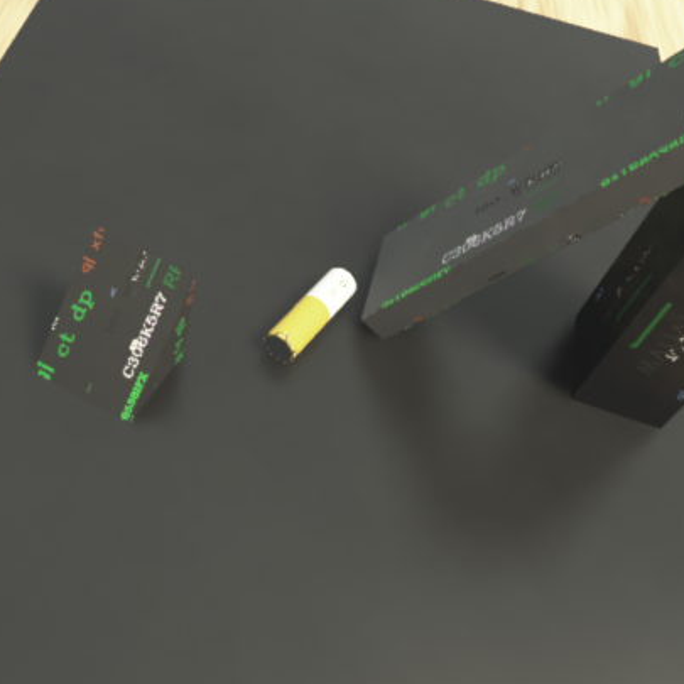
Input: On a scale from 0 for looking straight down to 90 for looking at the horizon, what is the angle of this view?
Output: 42 degrees
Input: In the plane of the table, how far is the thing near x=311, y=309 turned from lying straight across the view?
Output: 58 degrees
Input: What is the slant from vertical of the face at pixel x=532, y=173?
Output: 31 degrees
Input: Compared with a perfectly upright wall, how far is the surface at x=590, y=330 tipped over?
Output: 0 degrees
